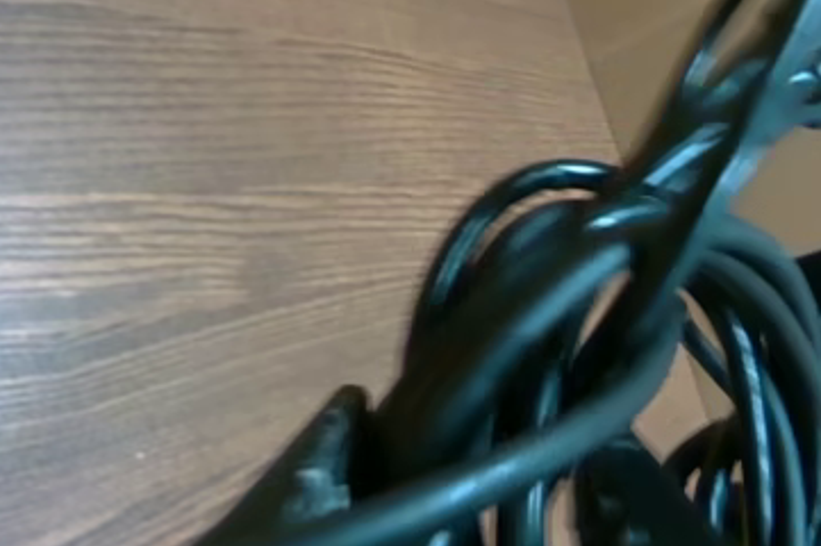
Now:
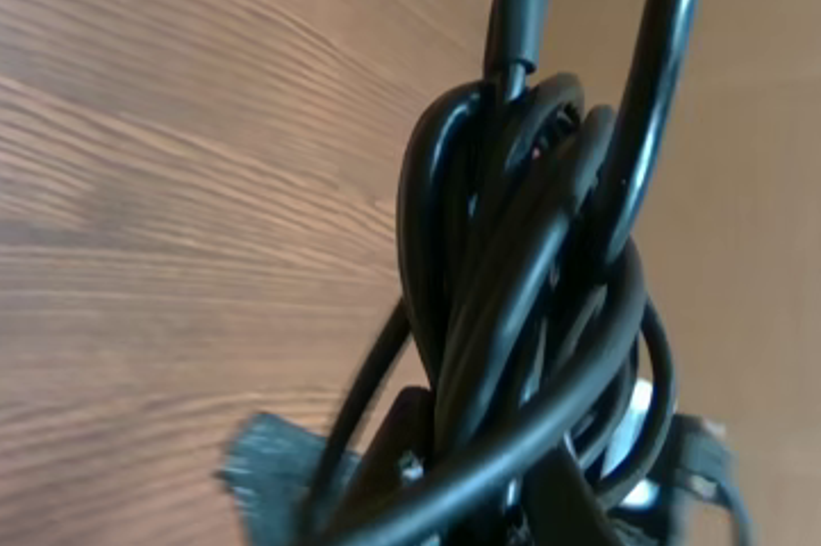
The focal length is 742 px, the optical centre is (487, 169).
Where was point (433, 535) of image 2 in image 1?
on the gripper
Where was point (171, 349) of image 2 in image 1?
[360, 377]
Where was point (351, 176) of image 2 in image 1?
[468, 170]
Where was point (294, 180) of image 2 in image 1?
[416, 192]
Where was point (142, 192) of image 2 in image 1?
[286, 250]
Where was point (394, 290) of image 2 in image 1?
hidden
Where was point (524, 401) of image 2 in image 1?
on the gripper
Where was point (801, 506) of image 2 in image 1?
out of view
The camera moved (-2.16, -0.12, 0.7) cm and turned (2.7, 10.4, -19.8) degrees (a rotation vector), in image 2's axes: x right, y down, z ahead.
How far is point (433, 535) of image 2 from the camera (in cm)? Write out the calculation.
In image 1: it moves with the camera, so can't triangulate
Depth: about 6.2 cm
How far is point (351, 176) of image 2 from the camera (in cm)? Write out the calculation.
In image 1: (468, 170)
Lens distortion: small
With the camera's turn undone = (468, 170) rotated by (-2.7, -10.4, 19.8) degrees = (328, 175)
Shift in x = 328 - 351 = -23 px
Pixels from centre = 328 - 487 = -159 px
Depth = (focal length * move right - pixels from centre * move ahead) / shift = (742 * (-2.16) - (-159) * 0.7) / (-23) = (-1602.72 - (-111.3)) / (-23) = -1491.42 / (-23) = 64.8 cm
